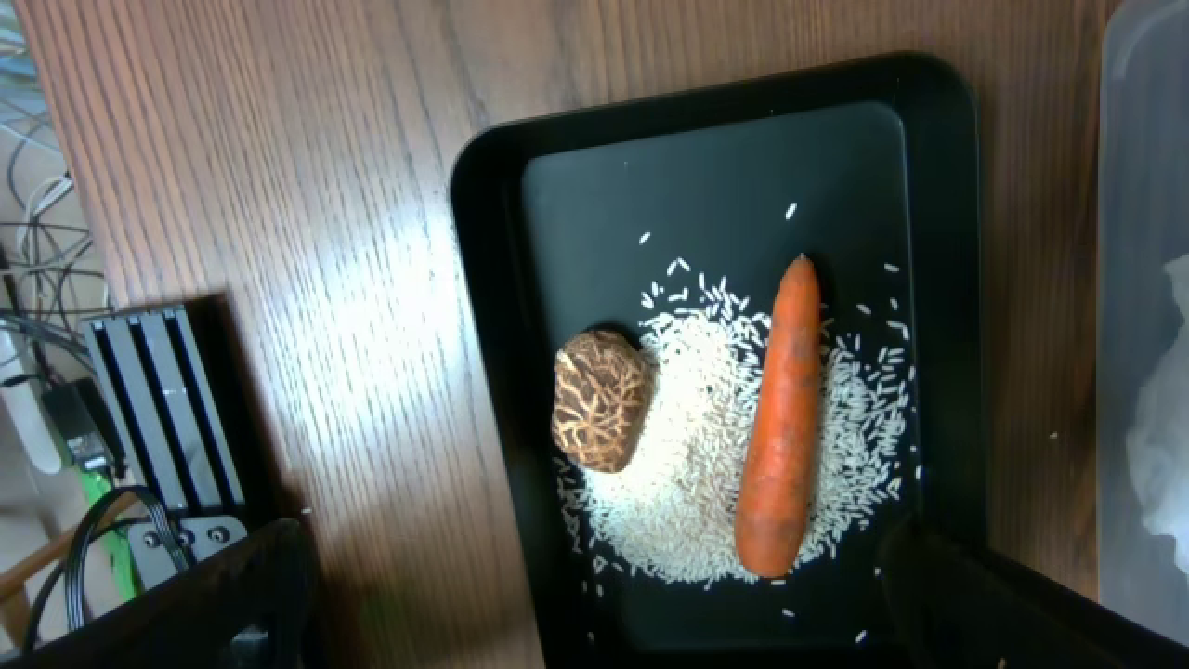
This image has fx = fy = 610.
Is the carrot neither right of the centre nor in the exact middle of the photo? no
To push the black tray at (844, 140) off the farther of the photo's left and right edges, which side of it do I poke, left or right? right
